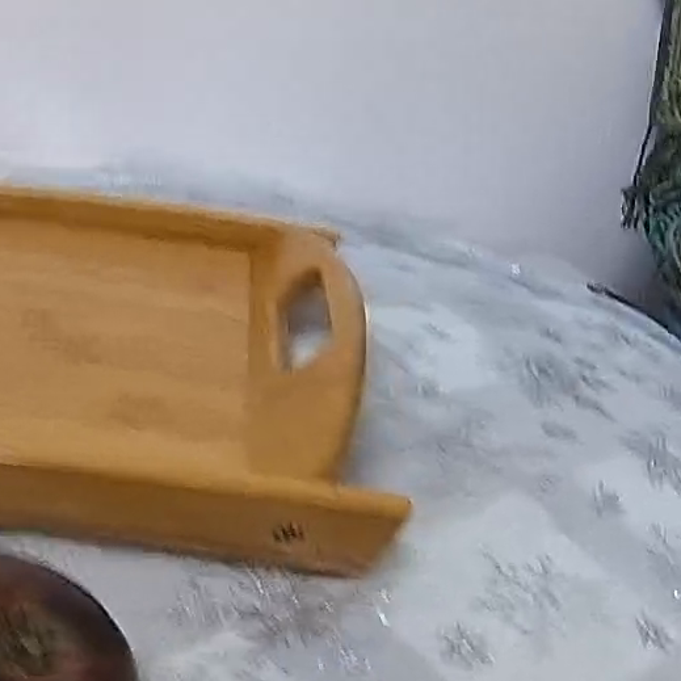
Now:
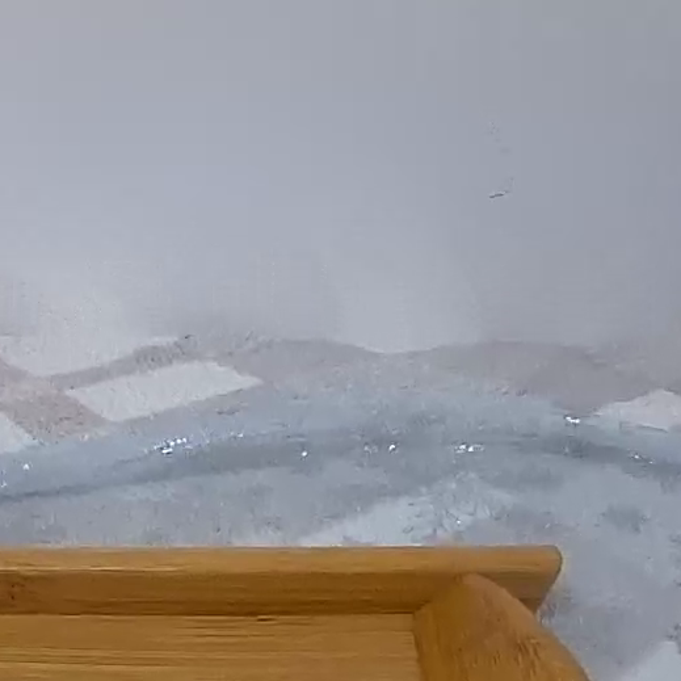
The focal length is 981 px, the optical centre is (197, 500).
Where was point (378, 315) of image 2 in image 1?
[271, 175]
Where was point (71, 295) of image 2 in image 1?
[55, 126]
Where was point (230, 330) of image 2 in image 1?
[163, 169]
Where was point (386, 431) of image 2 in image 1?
[256, 206]
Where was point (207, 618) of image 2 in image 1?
[132, 235]
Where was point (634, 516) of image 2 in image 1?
[406, 266]
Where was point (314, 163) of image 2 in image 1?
[243, 60]
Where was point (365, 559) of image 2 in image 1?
[226, 217]
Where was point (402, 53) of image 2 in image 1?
out of view
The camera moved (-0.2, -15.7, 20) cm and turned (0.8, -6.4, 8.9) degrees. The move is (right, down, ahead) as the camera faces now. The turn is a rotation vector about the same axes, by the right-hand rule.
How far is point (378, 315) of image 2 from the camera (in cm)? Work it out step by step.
In image 1: (271, 175)
Lens distortion: too large to triangulate
Estimated depth ≈ 55.8 cm
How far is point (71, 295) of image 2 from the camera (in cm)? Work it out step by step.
In image 1: (55, 126)
Lens distortion: too large to triangulate
Estimated depth ≈ 56.4 cm
